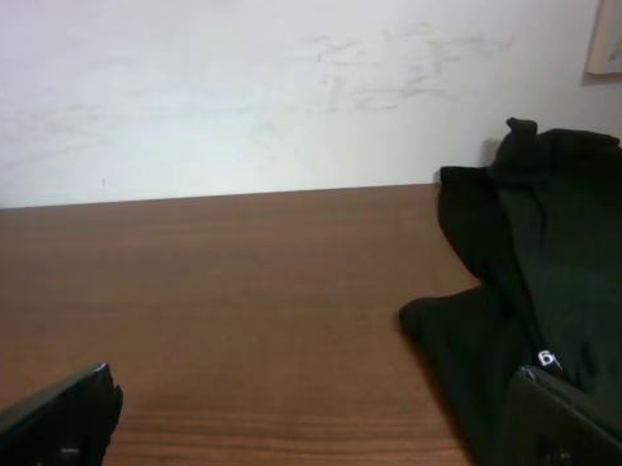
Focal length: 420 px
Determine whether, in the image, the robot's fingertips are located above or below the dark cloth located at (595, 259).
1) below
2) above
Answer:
1
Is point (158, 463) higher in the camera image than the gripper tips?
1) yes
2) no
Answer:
2
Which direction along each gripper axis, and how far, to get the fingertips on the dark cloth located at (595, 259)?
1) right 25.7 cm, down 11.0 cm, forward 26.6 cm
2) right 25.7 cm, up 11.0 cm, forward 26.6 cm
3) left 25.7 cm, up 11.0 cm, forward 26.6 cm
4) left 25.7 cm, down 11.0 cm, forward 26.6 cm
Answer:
1
